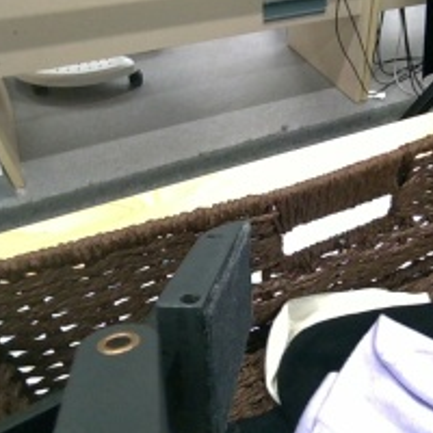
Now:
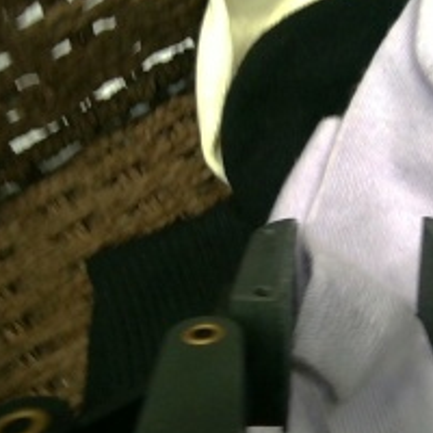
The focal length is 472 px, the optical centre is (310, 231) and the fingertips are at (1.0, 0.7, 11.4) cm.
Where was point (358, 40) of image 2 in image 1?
[348, 338]
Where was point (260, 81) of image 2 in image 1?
[300, 351]
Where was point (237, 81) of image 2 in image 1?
[288, 349]
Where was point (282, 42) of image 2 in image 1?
[312, 334]
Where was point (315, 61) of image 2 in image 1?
[326, 345]
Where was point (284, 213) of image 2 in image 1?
[307, 416]
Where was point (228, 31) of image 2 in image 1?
[287, 325]
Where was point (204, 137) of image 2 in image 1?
[268, 375]
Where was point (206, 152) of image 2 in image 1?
[268, 382]
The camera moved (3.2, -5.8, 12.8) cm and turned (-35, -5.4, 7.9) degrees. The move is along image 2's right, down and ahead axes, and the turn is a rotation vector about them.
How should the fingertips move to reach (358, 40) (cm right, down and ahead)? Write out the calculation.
Match in image 1: (348, 338)
Lens distortion: small
With the camera's turn undone = (348, 338) rotated by (35, 5.4, -7.9) degrees = (392, 28)
Parallax in x = 392 - 358 = 34 px
Pixels from centre = 392 - 310 = 82 px
Depth = (focal length × move right - pixels from centre × move ahead) / parallax = (472 × 3.2 - 82 × 12.8) / 34 = (1510.4 - 1049.6) / 34 = 460.8 / 34 = 13.6 cm
Right of the camera = (x - centre x) × depth / focal length = (358 - 310) × 13.6 / 472 = 1.4 cm
Down from the camera = (y - centre y) × depth / focal length = (40 - 231) × 13.6 / 472 = -5.5 cm
From the fingertips = (right, down, depth) - fingertips = (1.4, -5.5, 13.6) - (1.0, 0.7, 11.4) = (0.4, -6.2, 2.2) cm
Is that point where the fingertips would close? no
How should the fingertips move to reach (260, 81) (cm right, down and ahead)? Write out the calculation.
Match in image 1: (300, 351)
Lens distortion: small
With the camera's turn undone = (300, 351) rotated by (35, 5.4, -7.9) degrees = (343, 50)
Parallax in x = 343 - 260 = 83 px
Pixels from centre = 343 - 310 = 33 px
Depth = (focal length × move right - pixels from centre × move ahead) / parallax = (472 × 3.2 - 33 × 12.8) / 83 = (1510.4 - 422.4) / 83 = 1088 / 83 = 13.1 cm
Right of the camera = (x - centre x) × depth / focal length = (260 - 310) × 13.1 / 472 = -1.4 cm
Down from the camera = (y - centre y) × depth / focal length = (81 - 231) × 13.1 / 472 = -4.2 cm
From the fingertips = (right, down, depth) - fingertips = (-1.4, -4.2, 13.1) - (1.0, 0.7, 11.4) = (-2.4, -4.9, 1.7) cm
Is that point where the fingertips would close? no
